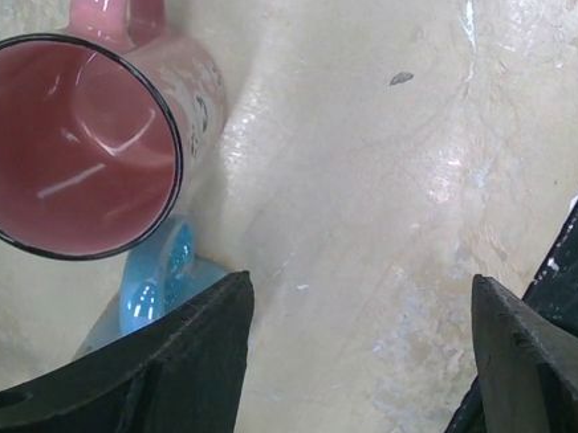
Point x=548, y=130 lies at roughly 0.329 metres from the camera.
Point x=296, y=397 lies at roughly 0.410 metres from the camera.
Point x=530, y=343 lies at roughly 0.092 metres from the camera.
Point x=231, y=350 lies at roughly 0.133 metres from the camera.
